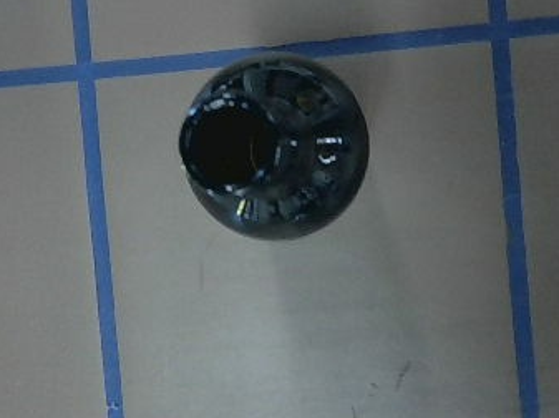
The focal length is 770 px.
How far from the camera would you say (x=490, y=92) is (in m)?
0.426

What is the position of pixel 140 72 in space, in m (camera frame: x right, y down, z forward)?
(-0.082, -0.080, 0.448)

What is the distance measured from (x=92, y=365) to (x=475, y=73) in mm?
282

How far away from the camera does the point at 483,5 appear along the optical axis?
0.423m

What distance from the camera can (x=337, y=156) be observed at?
0.277m

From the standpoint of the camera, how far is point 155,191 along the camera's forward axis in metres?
0.453

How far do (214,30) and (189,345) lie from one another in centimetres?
18.5

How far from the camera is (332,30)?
433 mm

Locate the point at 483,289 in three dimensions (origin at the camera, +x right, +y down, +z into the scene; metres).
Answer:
(0.116, 0.045, 0.436)

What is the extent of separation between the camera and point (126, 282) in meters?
0.459

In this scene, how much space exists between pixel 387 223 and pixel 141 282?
14.9 cm

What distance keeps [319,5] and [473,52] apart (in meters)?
0.091

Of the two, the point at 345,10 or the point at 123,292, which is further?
the point at 123,292

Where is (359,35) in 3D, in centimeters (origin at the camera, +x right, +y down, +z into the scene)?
(4.5, -9.9, 43.2)

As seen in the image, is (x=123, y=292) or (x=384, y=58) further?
(x=123, y=292)

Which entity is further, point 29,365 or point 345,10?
point 29,365

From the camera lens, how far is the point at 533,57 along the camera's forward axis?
42.2 centimetres

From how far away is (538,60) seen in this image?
42.2cm

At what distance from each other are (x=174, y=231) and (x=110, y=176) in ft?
0.165

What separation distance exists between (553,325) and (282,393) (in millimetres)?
159

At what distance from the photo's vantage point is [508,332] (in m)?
0.436
